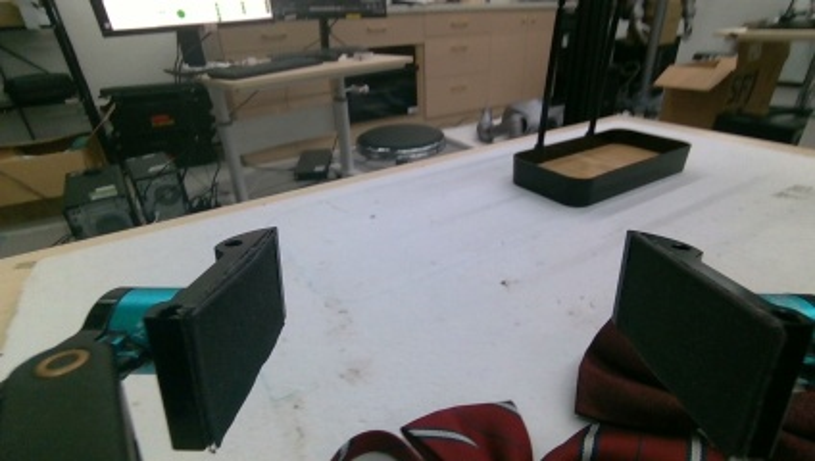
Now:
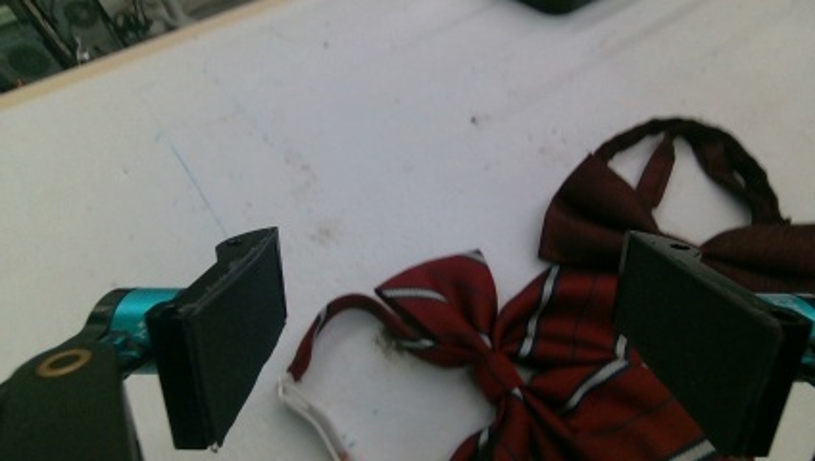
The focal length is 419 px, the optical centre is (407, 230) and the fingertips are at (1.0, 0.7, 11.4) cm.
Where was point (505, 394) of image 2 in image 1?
out of view
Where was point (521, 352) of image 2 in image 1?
out of view
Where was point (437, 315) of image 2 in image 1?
[467, 458]
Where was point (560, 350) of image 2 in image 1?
out of view
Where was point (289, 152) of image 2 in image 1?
[329, 297]
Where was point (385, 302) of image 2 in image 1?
[411, 443]
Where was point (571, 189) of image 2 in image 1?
[604, 341]
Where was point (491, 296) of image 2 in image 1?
[525, 448]
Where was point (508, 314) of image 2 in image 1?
out of view
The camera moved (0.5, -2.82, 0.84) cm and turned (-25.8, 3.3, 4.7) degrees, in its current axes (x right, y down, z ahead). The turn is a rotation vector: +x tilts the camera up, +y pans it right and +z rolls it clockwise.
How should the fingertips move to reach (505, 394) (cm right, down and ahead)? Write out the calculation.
In image 1: out of view, so can't triangulate
Estimated depth ~ 16.2 cm
Right of the camera = (x - centre x) * depth / focal length = (505 - 407) * 16.2 / 419 = 3.8 cm
Down from the camera = (y - centre y) * depth / focal length = (394 - 230) * 16.2 / 419 = 6.3 cm
Offset = (right, down, depth) - fingertips = (3.8, 6.3, 16.2) - (1.0, 0.7, 11.4) = (2.8, 5.6, 4.8) cm
Is that point where the fingertips would close? no
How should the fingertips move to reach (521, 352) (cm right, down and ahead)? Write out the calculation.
In image 1: out of view, so can't triangulate
Estimated depth ~ 17.4 cm
Right of the camera = (x - centre x) * depth / focal length = (521 - 407) * 17.4 / 419 = 4.7 cm
Down from the camera = (y - centre y) * depth / focal length = (352 - 230) * 17.4 / 419 = 5.1 cm
Offset = (right, down, depth) - fingertips = (4.7, 5.1, 17.4) - (1.0, 0.7, 11.4) = (3.7, 4.4, 6.0) cm
Is that point where the fingertips would close? no
